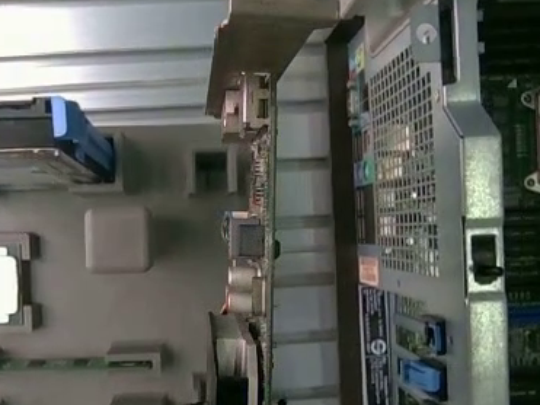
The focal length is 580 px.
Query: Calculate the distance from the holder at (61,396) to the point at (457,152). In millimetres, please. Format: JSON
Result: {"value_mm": 293}
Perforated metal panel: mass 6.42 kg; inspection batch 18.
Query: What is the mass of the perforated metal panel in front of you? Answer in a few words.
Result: 6.42 kg
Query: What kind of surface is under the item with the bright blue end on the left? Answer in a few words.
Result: A grey moulded tray
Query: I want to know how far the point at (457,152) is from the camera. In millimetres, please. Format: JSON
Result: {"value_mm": 242}
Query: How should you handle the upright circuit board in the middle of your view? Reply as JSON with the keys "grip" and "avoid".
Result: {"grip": "hold it gently by its edges or metal bracket", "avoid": "pressing on the components or bending the board"}
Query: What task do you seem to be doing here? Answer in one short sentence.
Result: I seem to be handling computer parts, perhaps installing an expansion card in the computer or removing one.
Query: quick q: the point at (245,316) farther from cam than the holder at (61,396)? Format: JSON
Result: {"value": false}
